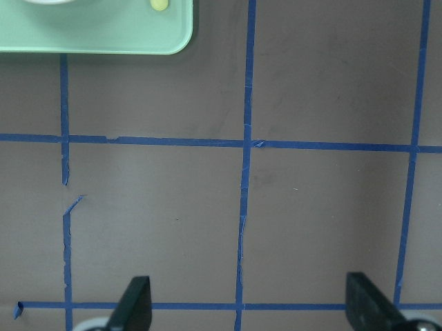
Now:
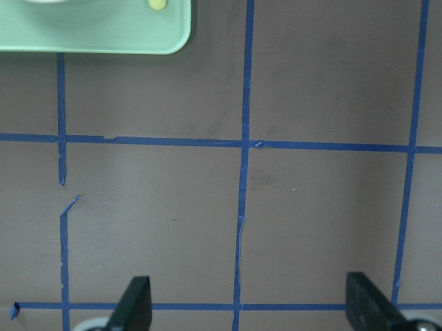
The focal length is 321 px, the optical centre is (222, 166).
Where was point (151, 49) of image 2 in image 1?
[153, 50]
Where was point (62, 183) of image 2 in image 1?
[65, 183]
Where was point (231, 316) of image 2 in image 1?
[232, 316]
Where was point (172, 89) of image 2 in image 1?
[174, 89]
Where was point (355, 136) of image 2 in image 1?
[357, 135]
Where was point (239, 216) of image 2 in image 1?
[241, 215]
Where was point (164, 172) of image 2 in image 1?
[166, 171]
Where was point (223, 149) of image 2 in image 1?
[225, 149]
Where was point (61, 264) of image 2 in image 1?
[64, 263]
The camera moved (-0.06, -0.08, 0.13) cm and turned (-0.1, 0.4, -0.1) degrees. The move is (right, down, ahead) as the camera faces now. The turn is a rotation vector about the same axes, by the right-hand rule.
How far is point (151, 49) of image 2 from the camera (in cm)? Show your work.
Same point in image 1: (153, 50)
Lens distortion: small
Without the rotation = (153, 50) rotated by (0.1, -0.4, 0.1) degrees = (151, 49)
Disparity in x = 151 − 151 = 0 px, too small to triangulate
Depth by eye ≈ 41.4 cm
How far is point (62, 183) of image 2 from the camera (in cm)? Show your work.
Same point in image 1: (65, 183)
Lens distortion: small
Without the rotation = (65, 183) rotated by (0.1, -0.4, 0.1) degrees = (62, 182)
Disparity in y = 182 − 183 = -1 px, too small to triangulate
Depth by eye ≈ 43.2 cm
